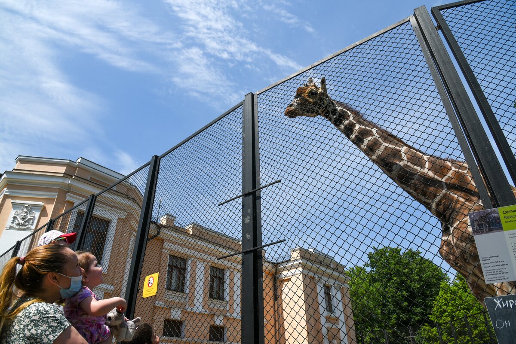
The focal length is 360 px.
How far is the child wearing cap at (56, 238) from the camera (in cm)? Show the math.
Endpoints: (39, 238), (76, 238)
Physical span: about 26.2 cm
Span in the image = 76 - 39 = 37 px
Distance from the camera = focal length * physical span / span in the image = 360 * 26.2 / 37 = 254.9 cm
